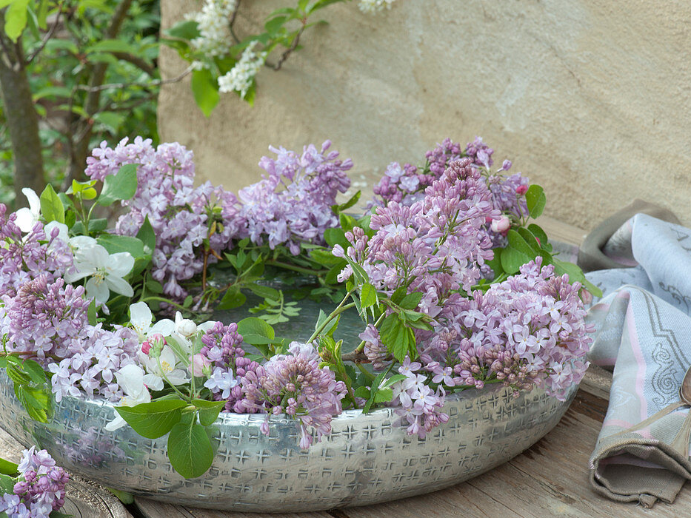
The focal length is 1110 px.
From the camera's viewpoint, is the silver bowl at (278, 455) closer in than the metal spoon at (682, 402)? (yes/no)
yes
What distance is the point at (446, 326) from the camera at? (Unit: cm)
71.5
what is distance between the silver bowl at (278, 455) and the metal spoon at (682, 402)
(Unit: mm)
311
